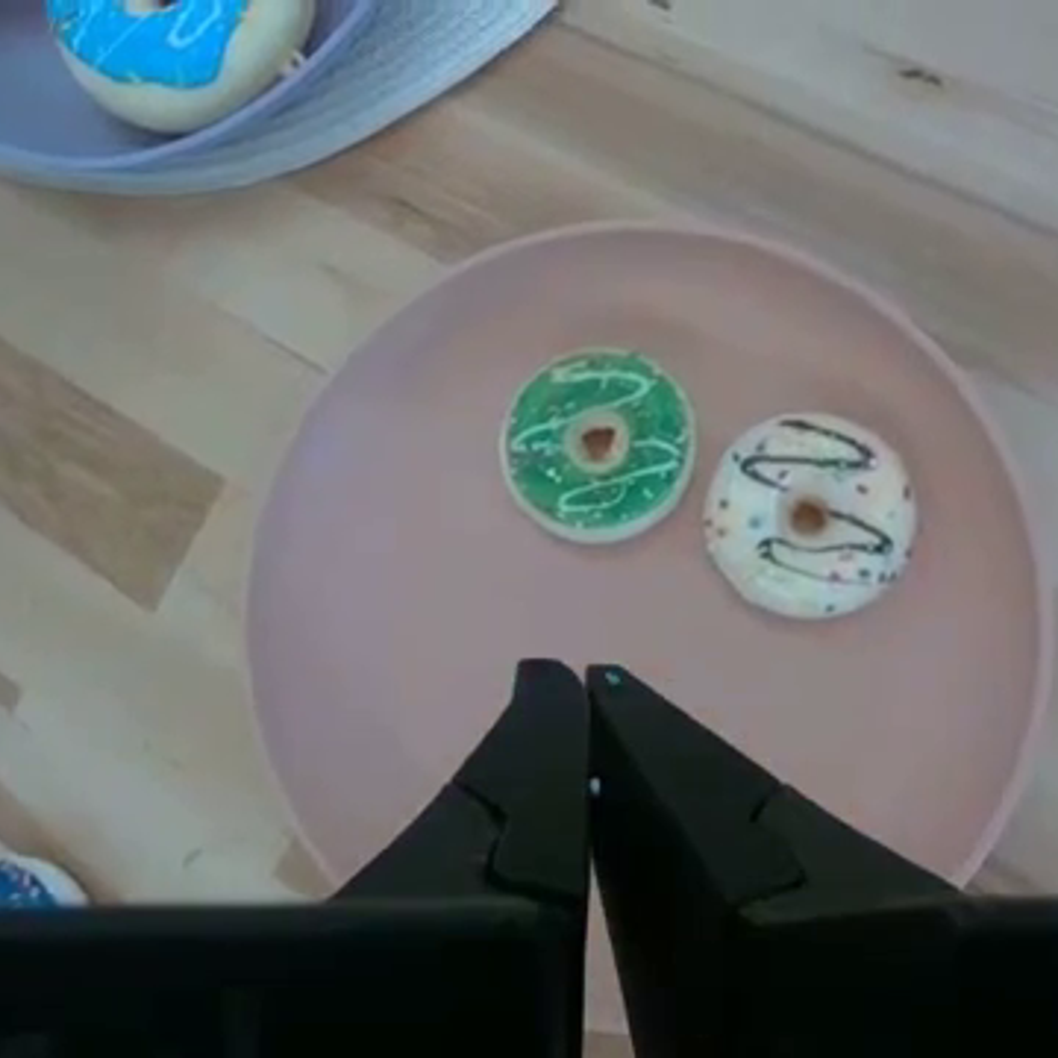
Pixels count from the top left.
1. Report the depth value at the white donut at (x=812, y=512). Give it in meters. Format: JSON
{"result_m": 0.226}
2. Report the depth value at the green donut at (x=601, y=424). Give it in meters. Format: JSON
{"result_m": 0.241}
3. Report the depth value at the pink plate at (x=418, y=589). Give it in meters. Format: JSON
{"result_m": 0.264}
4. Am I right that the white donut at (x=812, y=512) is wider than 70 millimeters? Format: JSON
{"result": false}
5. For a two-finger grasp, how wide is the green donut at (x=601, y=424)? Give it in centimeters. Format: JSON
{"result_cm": 4.8}
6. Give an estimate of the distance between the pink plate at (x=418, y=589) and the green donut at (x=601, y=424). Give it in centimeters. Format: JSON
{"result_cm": 6.8}
